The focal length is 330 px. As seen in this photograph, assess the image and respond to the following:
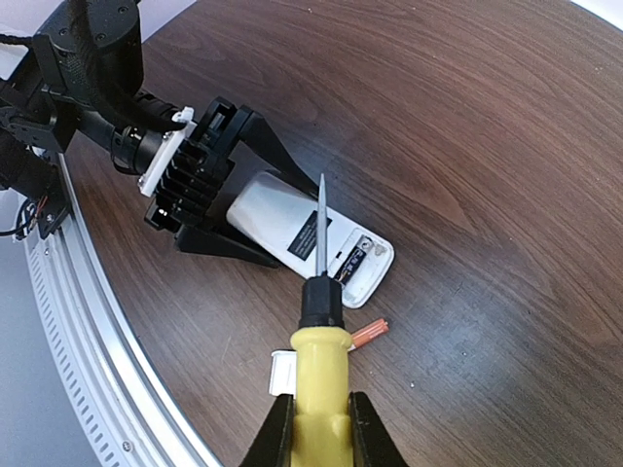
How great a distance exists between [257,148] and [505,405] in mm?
247

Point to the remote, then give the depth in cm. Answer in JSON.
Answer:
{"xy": [293, 227], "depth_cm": 25.0}

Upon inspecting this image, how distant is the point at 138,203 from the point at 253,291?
0.583 feet

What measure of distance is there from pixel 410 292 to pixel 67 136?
0.29 metres

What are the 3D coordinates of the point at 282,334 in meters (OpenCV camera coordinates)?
(-0.025, 0.077, 0.239)

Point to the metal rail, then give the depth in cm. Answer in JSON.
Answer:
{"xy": [89, 322], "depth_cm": 28.6}

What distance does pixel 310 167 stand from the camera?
11.32 inches

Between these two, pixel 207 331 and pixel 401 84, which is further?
pixel 401 84

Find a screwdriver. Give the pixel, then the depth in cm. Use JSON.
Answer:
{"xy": [321, 380], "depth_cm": 8.2}

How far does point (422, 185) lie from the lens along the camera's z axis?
0.843 ft

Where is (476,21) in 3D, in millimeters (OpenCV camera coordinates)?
(198, -259, 318)

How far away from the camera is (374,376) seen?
0.21m

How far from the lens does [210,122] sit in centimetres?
20.0

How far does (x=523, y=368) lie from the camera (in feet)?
0.62

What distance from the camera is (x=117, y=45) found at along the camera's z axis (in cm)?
13.9

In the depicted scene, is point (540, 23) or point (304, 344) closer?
point (304, 344)

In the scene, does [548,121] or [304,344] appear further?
[548,121]

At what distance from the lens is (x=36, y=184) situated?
34.6 cm

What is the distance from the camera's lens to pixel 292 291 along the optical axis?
0.25 metres

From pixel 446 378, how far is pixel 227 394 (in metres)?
0.16
